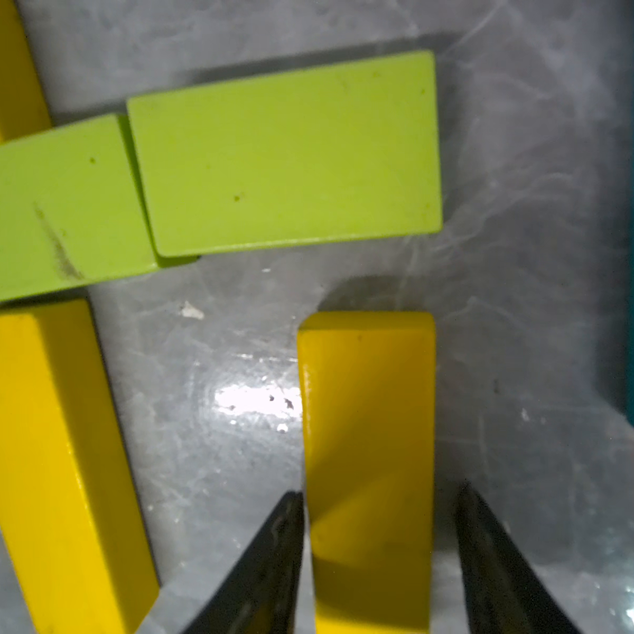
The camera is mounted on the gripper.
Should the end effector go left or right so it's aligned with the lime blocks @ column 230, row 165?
left

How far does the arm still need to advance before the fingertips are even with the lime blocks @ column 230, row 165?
about 1.2 centimeters

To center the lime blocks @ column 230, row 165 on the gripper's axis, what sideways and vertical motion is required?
2.8 centimeters to the left and 8.0 centimeters up

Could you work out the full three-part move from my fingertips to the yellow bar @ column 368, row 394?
0.0 centimeters to the right, 3.9 centimeters up and 0.3 centimeters back

